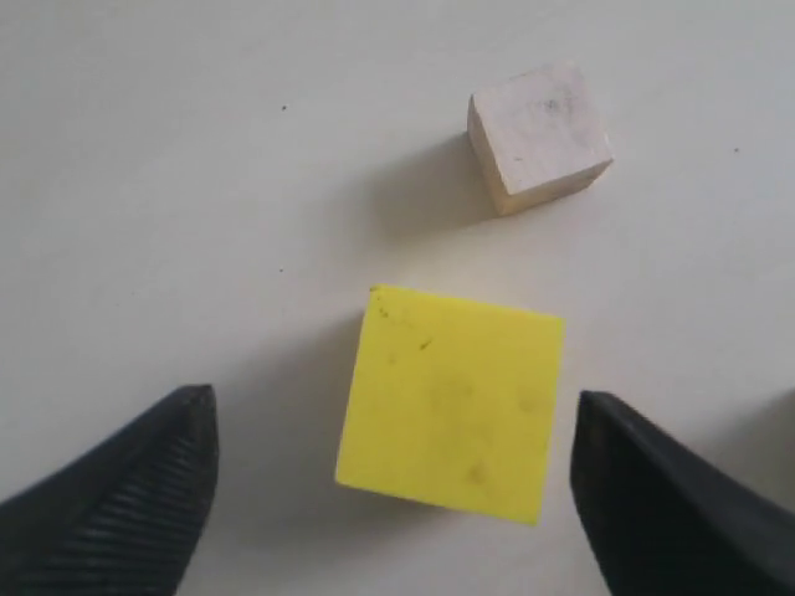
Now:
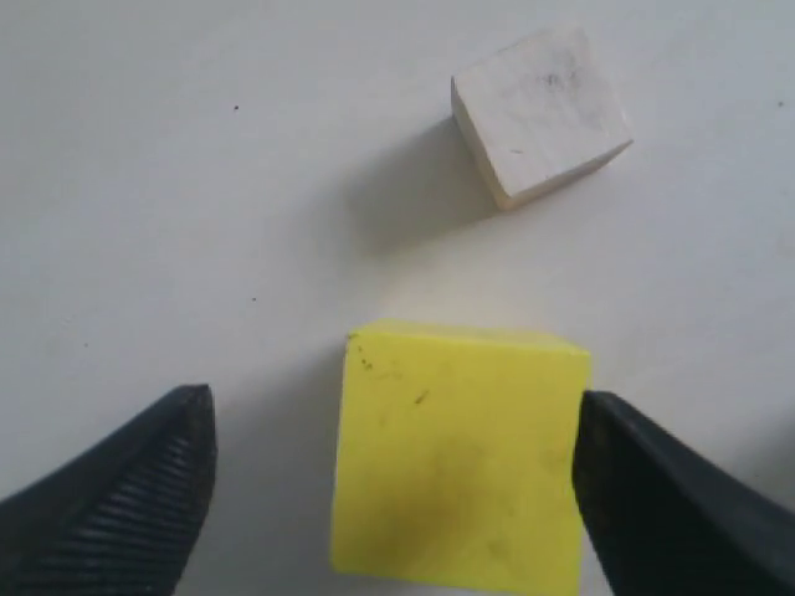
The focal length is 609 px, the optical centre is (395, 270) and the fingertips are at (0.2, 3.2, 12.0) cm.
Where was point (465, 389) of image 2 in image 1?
[462, 340]
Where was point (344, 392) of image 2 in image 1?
[362, 334]
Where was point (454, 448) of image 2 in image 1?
[449, 387]
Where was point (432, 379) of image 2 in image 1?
[437, 330]
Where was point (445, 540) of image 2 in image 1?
[435, 463]
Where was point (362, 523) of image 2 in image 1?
[366, 443]
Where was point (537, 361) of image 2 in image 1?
[522, 323]
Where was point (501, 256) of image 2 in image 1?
[497, 253]
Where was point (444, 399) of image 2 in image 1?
[444, 346]
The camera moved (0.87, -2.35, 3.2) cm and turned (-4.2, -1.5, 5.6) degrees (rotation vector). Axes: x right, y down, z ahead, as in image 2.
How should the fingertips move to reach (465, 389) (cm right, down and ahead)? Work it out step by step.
In image 1: (462, 340)
Lens distortion: small
With the camera's turn undone = (462, 340) rotated by (4.2, 1.5, -5.6) degrees = (482, 288)
Disparity in y = 288 - 389 = -101 px
Pixels from centre = 288 - 270 = 18 px
Depth = (focal length · move down - pixels from centre · move ahead) / disparity = (609 · (-2.35) - 18 · 3.2) / (-101) = (-1431.15 - 57.6) / (-101) = -1488.75 / (-101) = 14.7 cm
Right of the camera = (x - centre x) · depth / focal length = (465 - 395) · 14.7 / 609 = 1.7 cm
Down from the camera = (y - centre y) · depth / focal length = (389 - 270) · 14.7 / 609 = 2.9 cm
From the fingertips = (right, down, depth) - fingertips = (1.7, 2.9, 14.7) - (0.2, 3.2, 12.0) = (1.5, -0.3, 2.7) cm
Between the fingers? no
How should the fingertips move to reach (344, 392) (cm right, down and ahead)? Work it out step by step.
In image 1: (362, 334)
Lens distortion: small
With the camera's turn undone = (362, 334) rotated by (4.2, 1.5, -5.6) degrees = (382, 291)
Disparity in y = 291 - 392 = -101 px
Pixels from centre = 291 - 270 = 21 px
Depth = (focal length · move down - pixels from centre · move ahead) / disparity = (609 · (-2.35) - 21 · 3.2) / (-101) = (-1431.15 - 67.2) / (-101) = -1498.35 / (-101) = 14.8 cm
Right of the camera = (x - centre x) · depth / focal length = (344 - 395) · 14.8 / 609 = -1.2 cm
Down from the camera = (y - centre y) · depth / focal length = (392 - 270) · 14.8 / 609 = 3.0 cm
From the fingertips = (right, down, depth) - fingertips = (-1.2, 3.0, 14.8) - (0.2, 3.2, 12.0) = (-1.4, -0.2, 2.8) cm
Between the fingers? no
